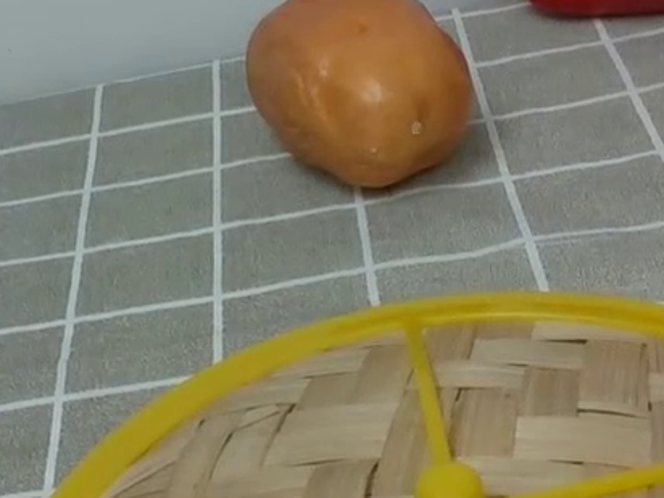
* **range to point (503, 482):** 31.2 cm
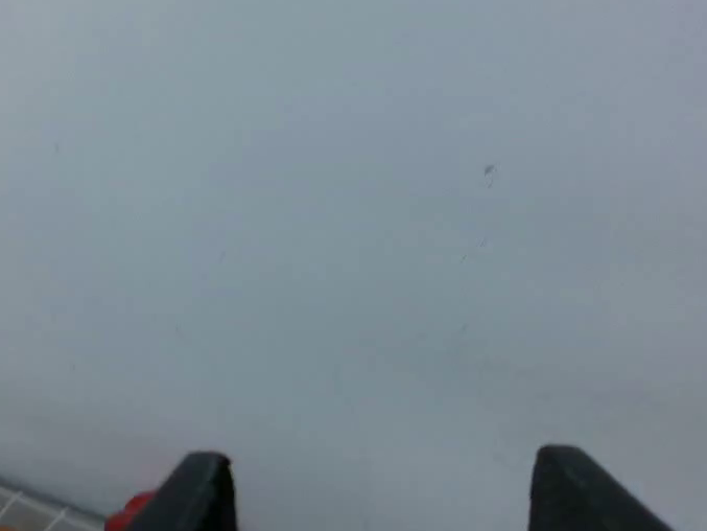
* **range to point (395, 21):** 42.6 cm
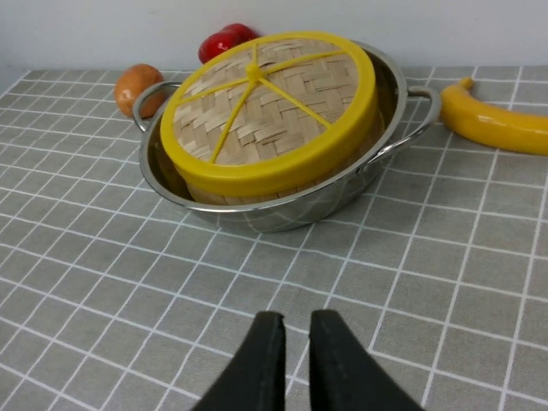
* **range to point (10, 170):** 74.5 cm
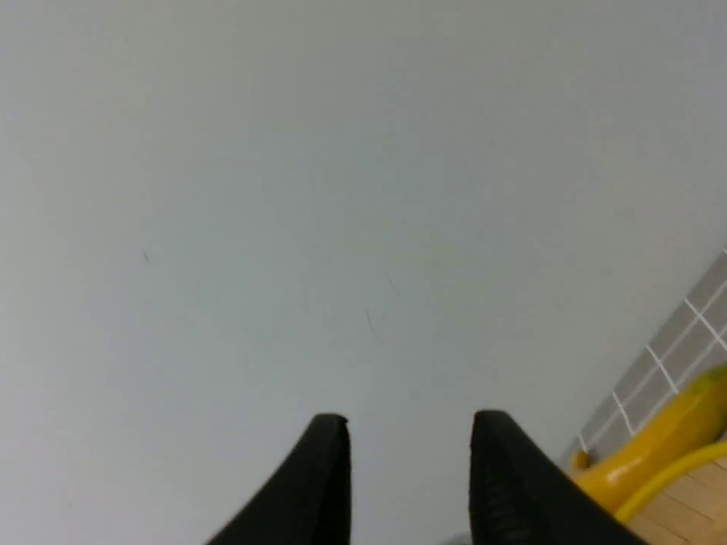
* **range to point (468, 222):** 54.7 cm
